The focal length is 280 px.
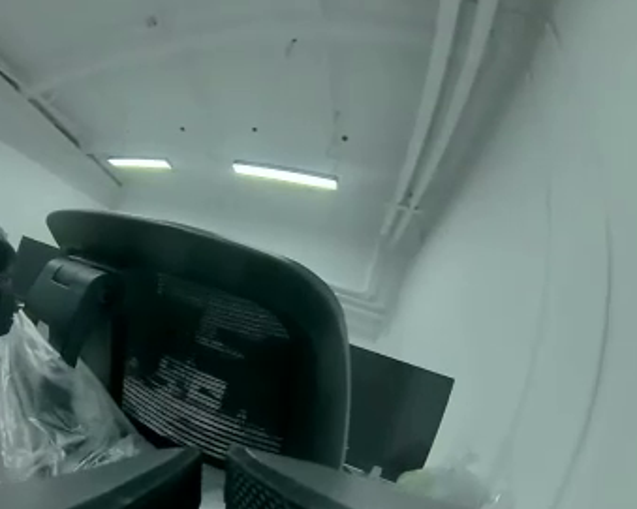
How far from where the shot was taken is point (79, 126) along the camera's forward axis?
345.1 cm

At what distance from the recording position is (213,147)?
3.788m

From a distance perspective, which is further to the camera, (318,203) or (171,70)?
(318,203)

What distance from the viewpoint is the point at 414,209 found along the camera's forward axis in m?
3.031

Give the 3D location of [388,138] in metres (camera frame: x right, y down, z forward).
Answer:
(0.743, -1.188, 3.051)

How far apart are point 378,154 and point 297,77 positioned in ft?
3.995

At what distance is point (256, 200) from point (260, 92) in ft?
5.661

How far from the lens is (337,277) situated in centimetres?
395.4

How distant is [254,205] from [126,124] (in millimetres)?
2256

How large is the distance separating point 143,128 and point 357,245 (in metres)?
3.421

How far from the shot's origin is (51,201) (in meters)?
3.247

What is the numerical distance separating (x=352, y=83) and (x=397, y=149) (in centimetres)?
89.4

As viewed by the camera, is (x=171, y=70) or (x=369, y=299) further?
(x=369, y=299)

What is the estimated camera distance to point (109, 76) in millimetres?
2557

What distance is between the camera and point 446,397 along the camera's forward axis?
1002 millimetres

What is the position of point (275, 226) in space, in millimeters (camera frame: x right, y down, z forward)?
(-605, -414, 4157)

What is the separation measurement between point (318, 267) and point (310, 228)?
0.566m

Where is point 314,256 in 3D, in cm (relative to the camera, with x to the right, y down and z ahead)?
(-4.8, 2.4, 403.1)

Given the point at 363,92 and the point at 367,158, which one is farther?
the point at 367,158

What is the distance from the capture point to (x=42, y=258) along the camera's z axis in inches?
41.92

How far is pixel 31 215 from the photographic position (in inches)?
113.88
